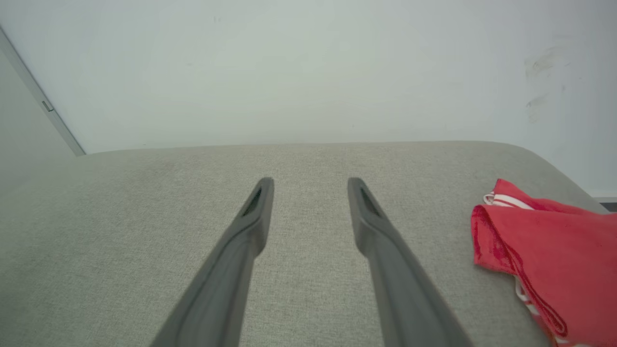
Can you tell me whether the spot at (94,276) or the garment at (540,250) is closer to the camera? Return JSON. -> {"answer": "garment at (540,250)"}
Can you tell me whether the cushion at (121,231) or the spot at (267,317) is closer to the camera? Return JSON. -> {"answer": "spot at (267,317)"}
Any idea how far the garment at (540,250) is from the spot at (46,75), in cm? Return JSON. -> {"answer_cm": 120.0}
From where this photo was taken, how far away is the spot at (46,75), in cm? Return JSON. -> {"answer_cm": 69.0}
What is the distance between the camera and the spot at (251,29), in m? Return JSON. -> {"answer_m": 0.547}
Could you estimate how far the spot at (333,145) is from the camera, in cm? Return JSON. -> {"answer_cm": 49.3}
